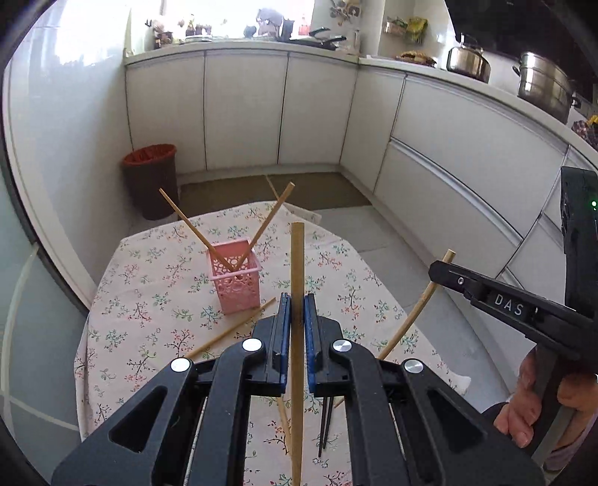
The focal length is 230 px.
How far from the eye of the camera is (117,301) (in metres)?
0.35

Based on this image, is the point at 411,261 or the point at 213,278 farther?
the point at 411,261

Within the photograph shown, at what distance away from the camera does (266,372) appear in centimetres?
6.9

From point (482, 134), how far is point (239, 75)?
1042 millimetres

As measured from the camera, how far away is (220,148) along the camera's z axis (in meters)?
1.09

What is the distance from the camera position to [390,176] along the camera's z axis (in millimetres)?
992

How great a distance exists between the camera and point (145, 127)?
2.771 feet

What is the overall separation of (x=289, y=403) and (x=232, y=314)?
0.18 m

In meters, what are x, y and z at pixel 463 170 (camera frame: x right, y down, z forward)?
(0.567, -0.257, 0.615)

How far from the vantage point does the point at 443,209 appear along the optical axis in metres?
0.74

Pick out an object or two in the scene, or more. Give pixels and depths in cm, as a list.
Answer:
- pink holder (236, 279): 33.2 cm
- bamboo chopstick (297, 262): 12.8 cm

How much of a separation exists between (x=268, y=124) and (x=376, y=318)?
107.6 cm

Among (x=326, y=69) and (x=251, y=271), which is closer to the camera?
(x=251, y=271)

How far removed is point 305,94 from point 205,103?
1.690ft

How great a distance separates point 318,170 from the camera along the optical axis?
4.610ft

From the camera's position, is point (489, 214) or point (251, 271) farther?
point (489, 214)

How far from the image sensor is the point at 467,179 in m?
0.61

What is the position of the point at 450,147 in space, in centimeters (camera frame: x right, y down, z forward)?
(54.3, -35.1, 64.3)
